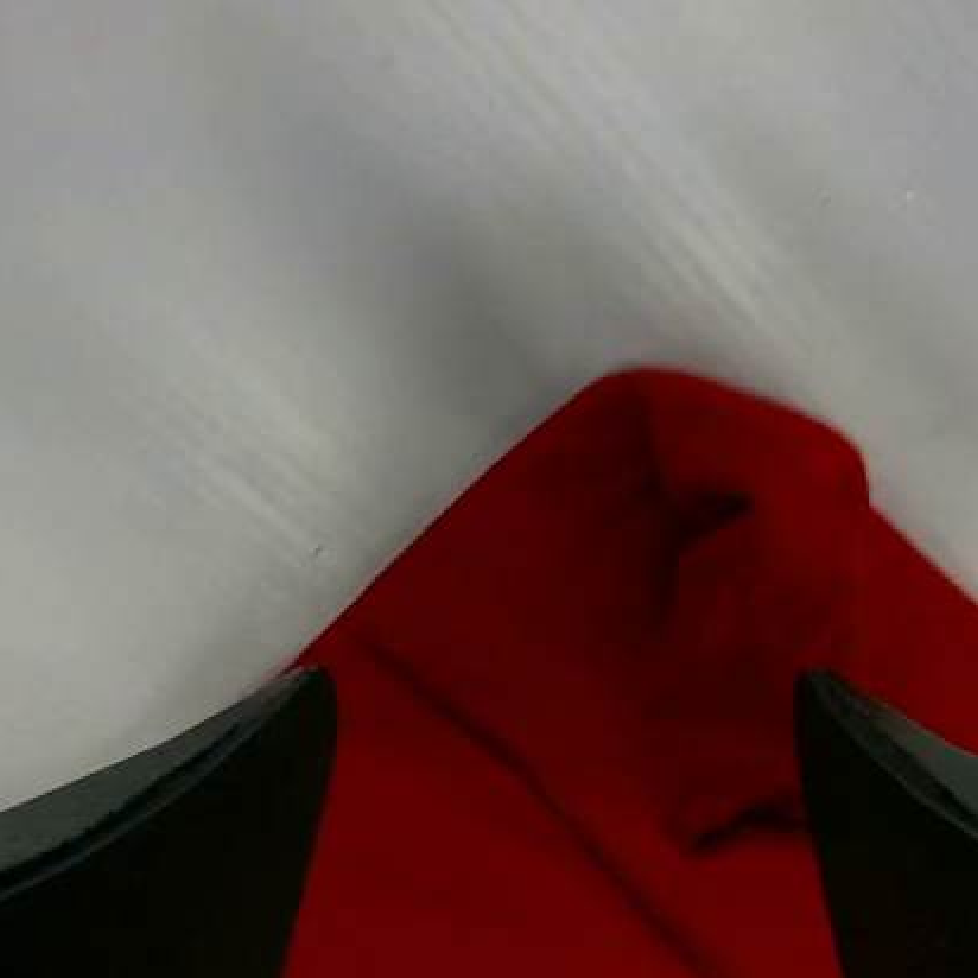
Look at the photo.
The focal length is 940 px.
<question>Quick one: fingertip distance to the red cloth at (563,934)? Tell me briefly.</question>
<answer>The straight-line distance between the gripper tips and the red cloth at (563,934) is 3.2 in.</answer>
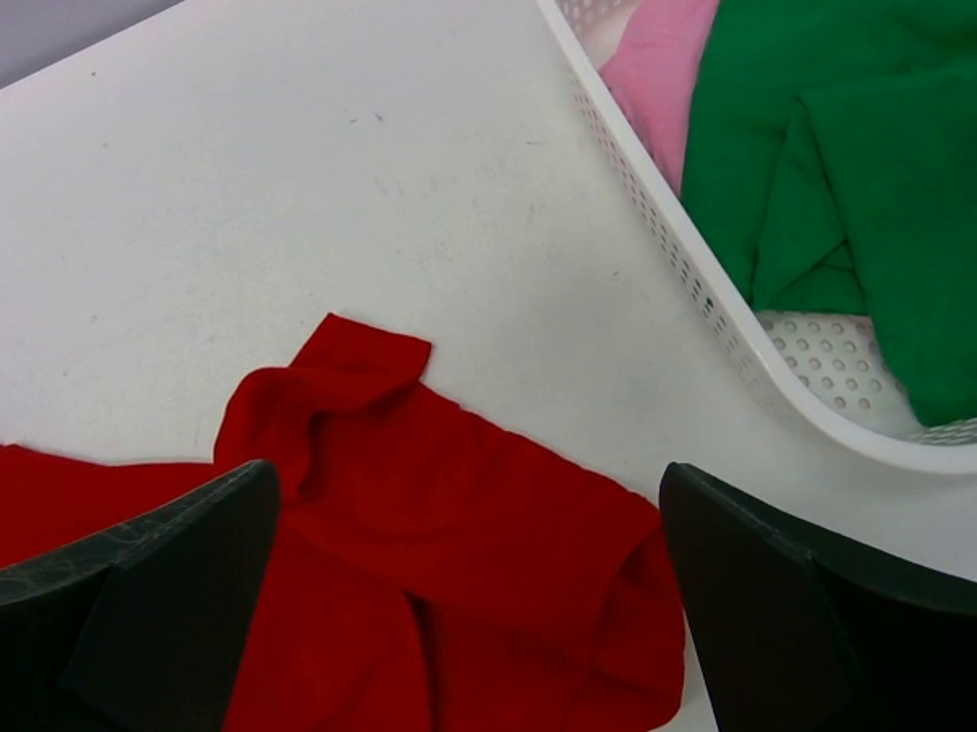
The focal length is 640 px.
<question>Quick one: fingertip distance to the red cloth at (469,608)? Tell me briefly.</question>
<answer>The straight-line distance between the gripper tips and the red cloth at (469,608) is 7.0 in.</answer>
